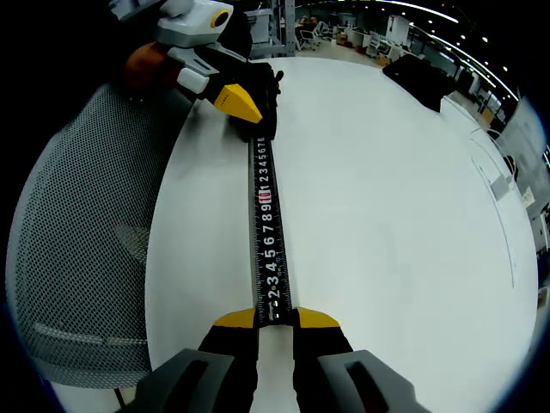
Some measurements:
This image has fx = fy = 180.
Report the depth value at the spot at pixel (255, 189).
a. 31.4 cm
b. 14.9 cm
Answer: b
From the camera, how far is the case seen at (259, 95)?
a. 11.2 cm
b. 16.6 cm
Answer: b
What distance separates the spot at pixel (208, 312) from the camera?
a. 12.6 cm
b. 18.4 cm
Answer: a
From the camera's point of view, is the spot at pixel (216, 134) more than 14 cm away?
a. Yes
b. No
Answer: a
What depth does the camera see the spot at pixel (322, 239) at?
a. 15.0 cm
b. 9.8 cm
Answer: a
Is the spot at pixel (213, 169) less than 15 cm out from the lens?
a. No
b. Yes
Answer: a
